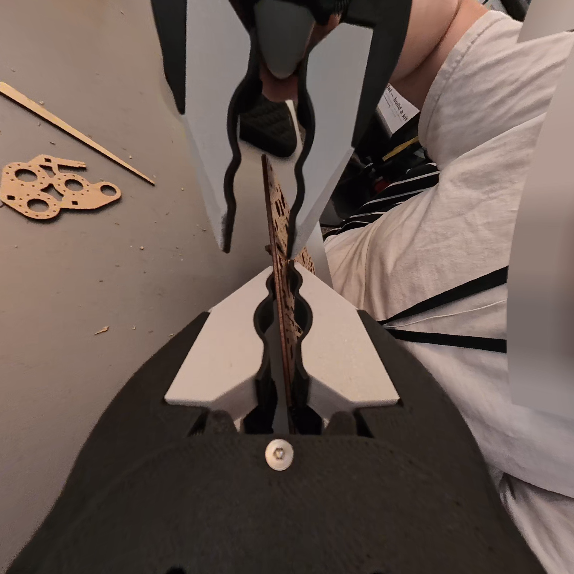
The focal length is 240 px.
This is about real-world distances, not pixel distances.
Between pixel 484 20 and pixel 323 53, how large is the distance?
303mm

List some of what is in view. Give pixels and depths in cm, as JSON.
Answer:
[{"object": "flat perforated wooden plate", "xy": [56, 189], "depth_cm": 16.7}, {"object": "grey table", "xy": [93, 279], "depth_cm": 16.4}, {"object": "thin laser-cut wooden sheet", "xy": [276, 214], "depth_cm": 14.5}]

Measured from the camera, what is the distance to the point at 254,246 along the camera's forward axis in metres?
0.265

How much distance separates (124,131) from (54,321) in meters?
0.173

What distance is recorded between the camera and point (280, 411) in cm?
21.8

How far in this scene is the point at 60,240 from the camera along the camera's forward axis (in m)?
0.160

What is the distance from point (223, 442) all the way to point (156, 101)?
0.320m

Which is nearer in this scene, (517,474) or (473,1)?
(517,474)

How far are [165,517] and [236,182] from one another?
0.950ft

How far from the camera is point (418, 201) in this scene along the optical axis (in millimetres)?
341

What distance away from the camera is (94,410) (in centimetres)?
14.3

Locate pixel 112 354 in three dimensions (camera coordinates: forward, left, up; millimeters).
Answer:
(157, 114, -44)

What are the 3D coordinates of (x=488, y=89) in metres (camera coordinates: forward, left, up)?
(0.256, -0.214, 0.210)

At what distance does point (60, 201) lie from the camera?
164 millimetres

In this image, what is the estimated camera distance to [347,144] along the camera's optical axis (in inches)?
4.36

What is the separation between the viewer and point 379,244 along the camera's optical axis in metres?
0.365

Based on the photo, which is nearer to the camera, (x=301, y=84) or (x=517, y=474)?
(x=301, y=84)

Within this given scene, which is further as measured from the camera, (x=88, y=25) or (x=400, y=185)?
(x=400, y=185)
